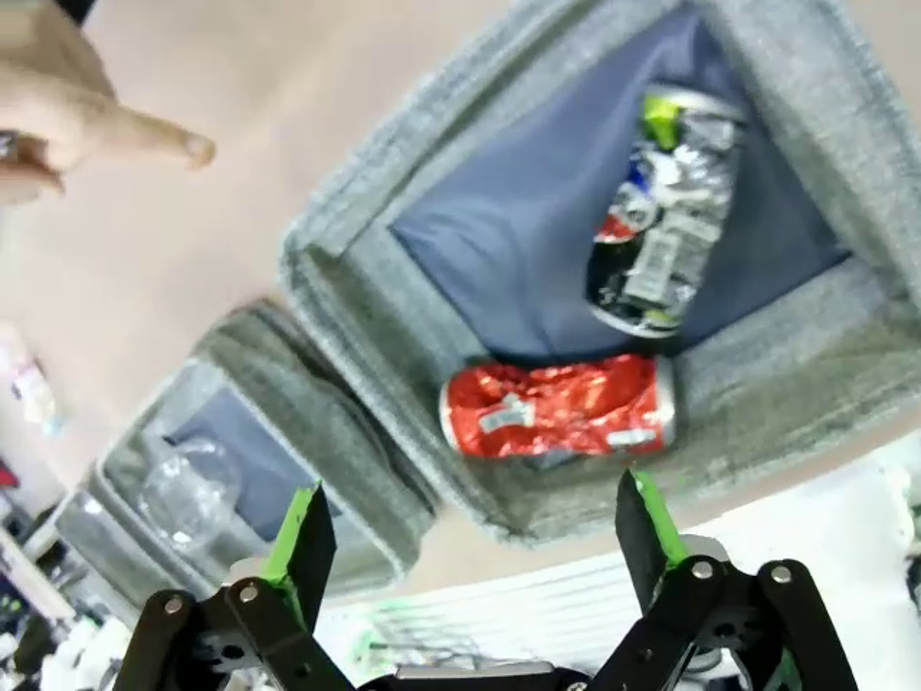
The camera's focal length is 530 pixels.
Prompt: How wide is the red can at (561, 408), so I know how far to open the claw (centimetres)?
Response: That'd be about 5 cm.

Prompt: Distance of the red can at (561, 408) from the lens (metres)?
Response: Estimated at 0.27 m.

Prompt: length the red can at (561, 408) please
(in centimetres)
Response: 13 cm, roughly.

